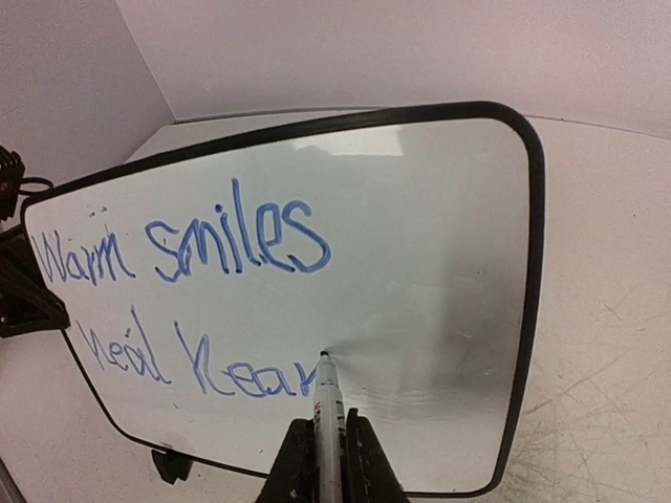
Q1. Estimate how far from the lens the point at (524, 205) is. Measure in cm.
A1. From the viewpoint of this photo, the point at (524, 205) is 11.1 cm away.

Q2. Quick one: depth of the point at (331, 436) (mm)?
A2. The distance between the lens and the point at (331, 436) is 86 mm.

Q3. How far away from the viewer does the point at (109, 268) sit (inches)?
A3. The point at (109, 268) is at a depth of 7.0 in.

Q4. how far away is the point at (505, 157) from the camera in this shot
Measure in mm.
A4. The point at (505, 157) lies at roughly 107 mm from the camera.

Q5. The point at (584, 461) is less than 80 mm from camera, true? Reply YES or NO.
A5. NO

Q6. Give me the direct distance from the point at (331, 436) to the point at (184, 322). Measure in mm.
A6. The real-world distance between the point at (331, 436) and the point at (184, 322) is approximately 118 mm.

